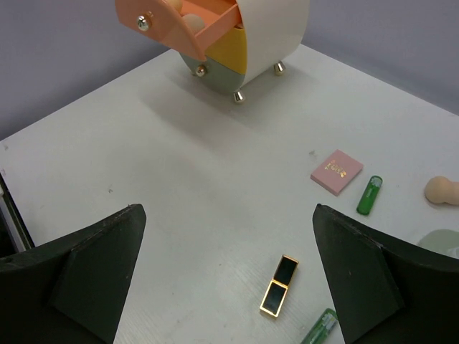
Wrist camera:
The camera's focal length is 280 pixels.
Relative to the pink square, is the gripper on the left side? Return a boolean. true
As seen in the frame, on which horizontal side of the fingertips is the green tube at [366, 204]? right
